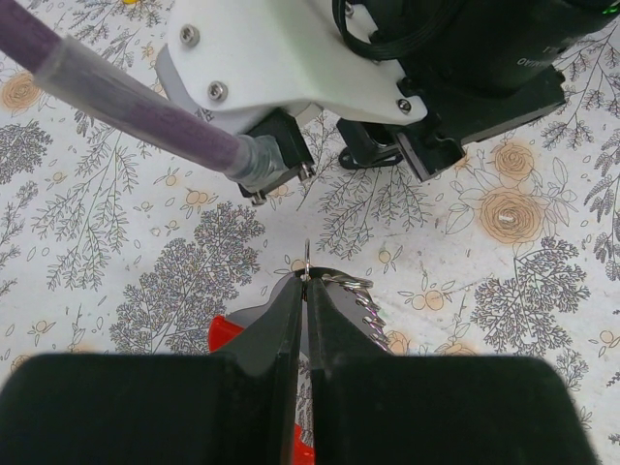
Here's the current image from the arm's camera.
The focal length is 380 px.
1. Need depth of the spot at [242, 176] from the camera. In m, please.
Approx. 0.100m
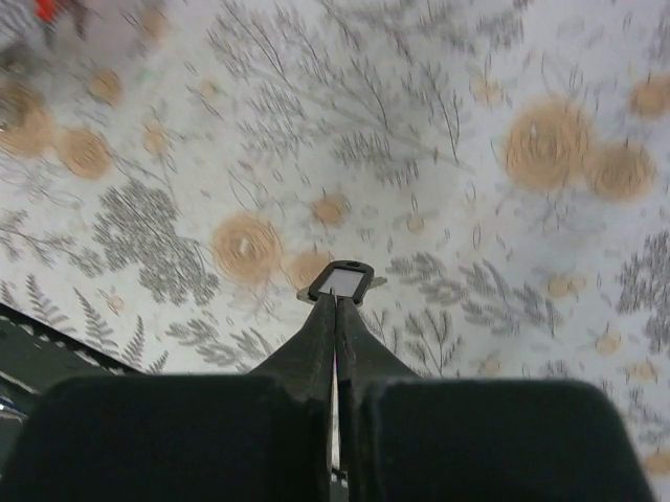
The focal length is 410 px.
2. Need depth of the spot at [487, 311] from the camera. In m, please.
Approx. 0.236m
